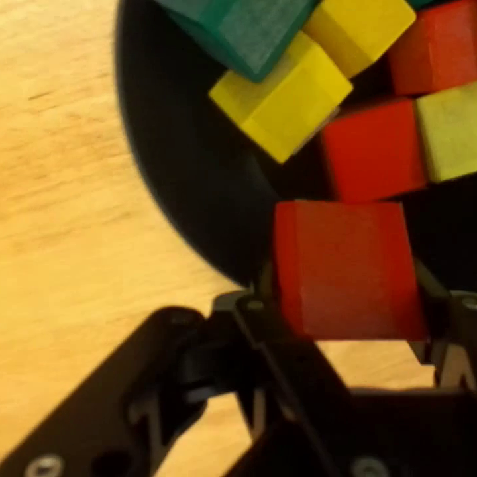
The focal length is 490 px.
Question: If the photo were rotated 90 degrees clockwise, would the red block at [343, 256] appear below or above the yellow-green block at [460, 114]?
Answer: above

Question: Seen by the camera, which item is not farther right, the yellow-green block at [460, 114] or the bright yellow block at [281, 108]?
Answer: the bright yellow block

